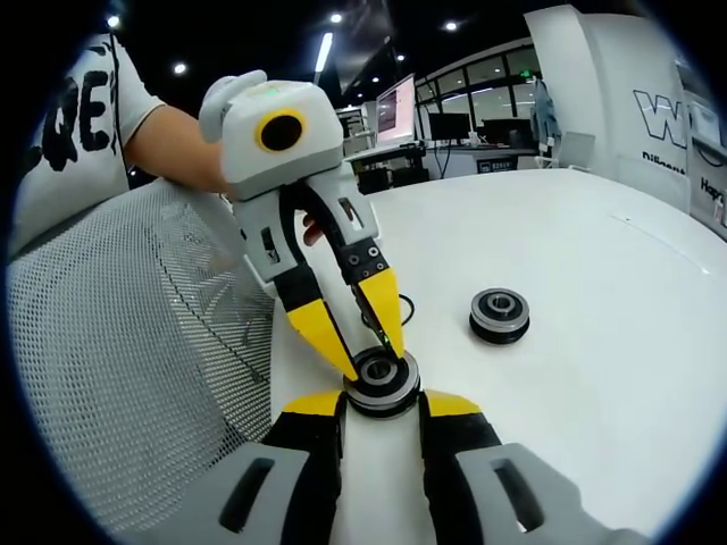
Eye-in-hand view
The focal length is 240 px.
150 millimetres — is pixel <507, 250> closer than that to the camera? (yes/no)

no

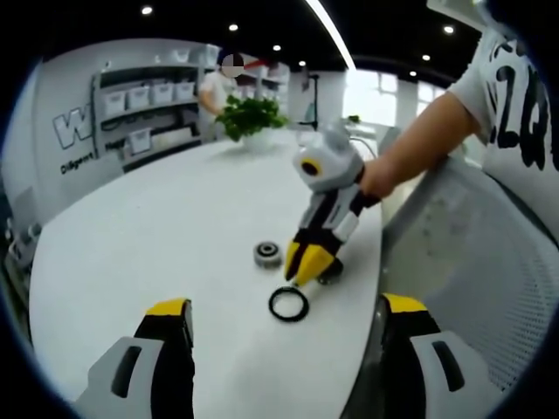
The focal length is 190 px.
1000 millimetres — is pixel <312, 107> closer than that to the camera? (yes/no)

no

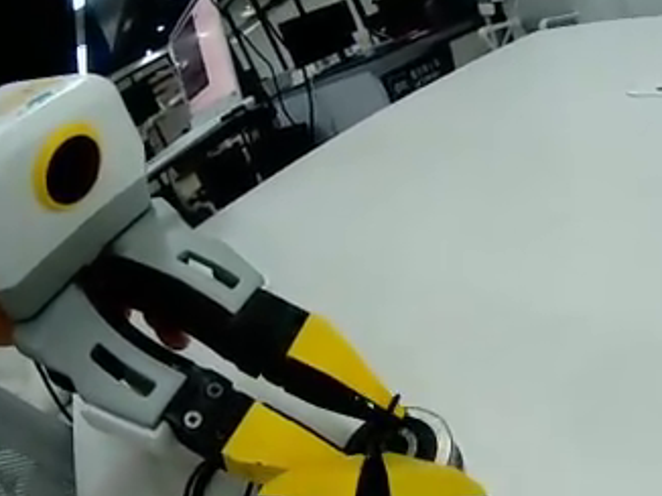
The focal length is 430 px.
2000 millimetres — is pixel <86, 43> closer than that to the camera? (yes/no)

no

